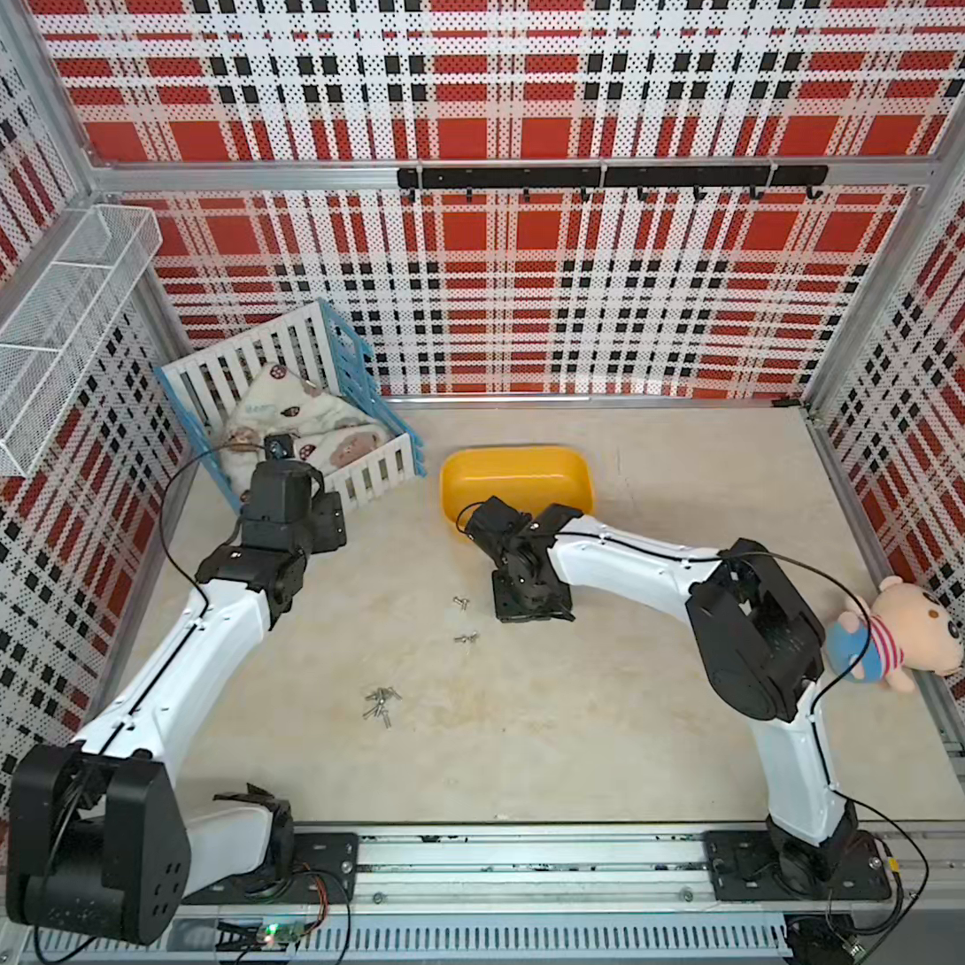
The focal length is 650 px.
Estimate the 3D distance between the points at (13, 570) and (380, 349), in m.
0.666
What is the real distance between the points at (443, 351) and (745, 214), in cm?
55.6
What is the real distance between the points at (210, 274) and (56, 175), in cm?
24.8
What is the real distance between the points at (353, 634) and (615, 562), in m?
0.476
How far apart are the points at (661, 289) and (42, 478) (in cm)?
96.8
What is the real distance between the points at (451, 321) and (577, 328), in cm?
23.0
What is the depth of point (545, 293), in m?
1.119
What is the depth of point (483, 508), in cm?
78.5
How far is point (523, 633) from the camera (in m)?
0.951
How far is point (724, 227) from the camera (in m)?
1.013
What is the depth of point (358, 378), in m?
1.099
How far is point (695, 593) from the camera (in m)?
0.542
